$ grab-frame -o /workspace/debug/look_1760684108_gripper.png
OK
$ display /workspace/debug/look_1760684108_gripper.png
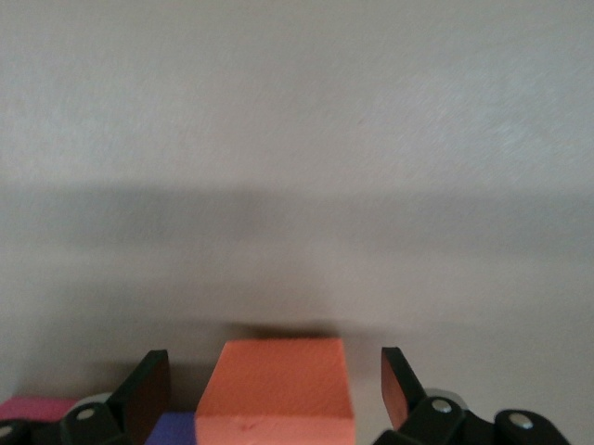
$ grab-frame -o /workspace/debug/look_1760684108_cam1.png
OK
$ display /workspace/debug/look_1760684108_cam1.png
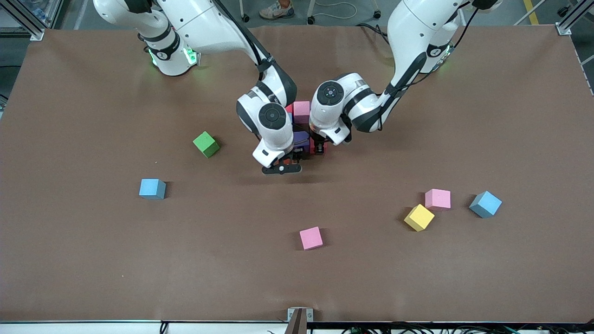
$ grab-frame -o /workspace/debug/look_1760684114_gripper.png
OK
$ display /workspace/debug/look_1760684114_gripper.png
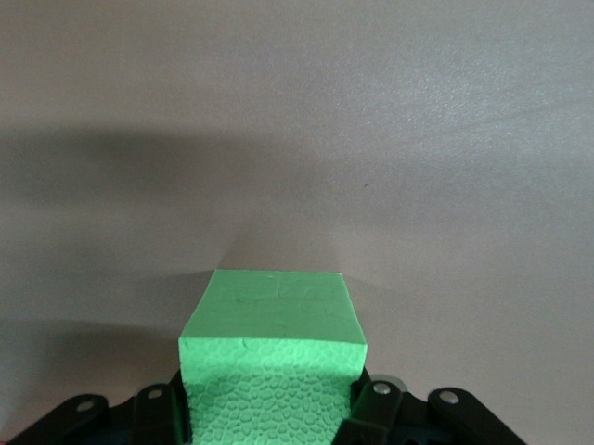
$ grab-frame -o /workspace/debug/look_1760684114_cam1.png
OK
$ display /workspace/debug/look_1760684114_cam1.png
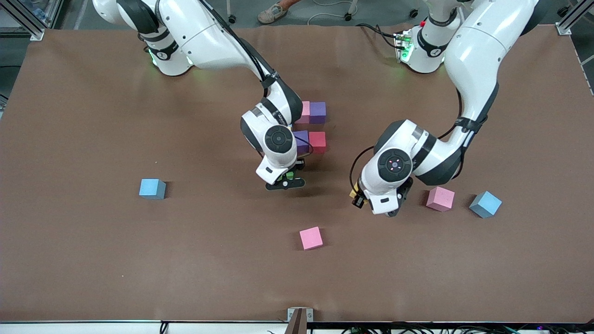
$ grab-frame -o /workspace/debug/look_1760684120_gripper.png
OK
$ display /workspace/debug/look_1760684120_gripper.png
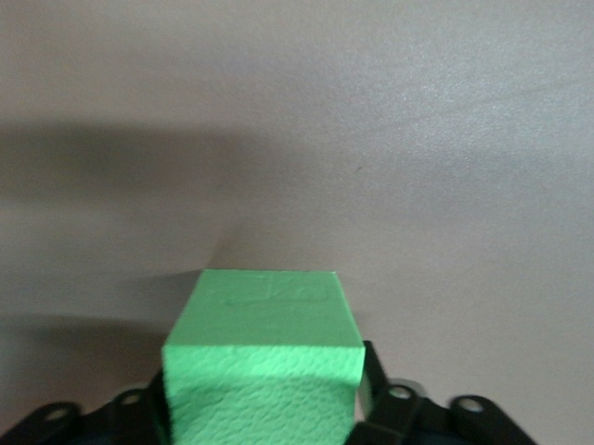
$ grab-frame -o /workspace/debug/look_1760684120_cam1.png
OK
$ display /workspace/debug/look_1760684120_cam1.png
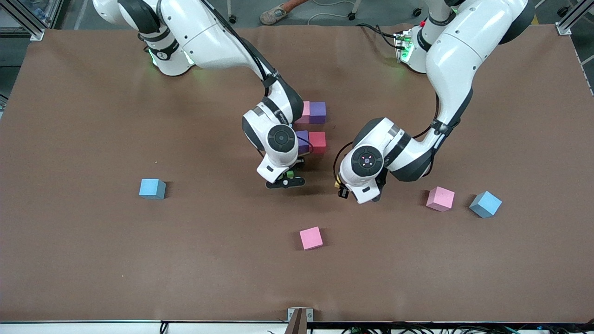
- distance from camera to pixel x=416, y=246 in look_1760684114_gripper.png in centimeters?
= 16.9
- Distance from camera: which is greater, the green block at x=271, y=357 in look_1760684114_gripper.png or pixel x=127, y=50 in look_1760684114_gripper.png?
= pixel x=127, y=50 in look_1760684114_gripper.png
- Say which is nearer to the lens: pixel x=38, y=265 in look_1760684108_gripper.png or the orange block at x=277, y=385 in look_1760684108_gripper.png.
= orange block at x=277, y=385 in look_1760684108_gripper.png
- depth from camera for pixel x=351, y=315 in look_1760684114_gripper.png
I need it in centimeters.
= 13.2
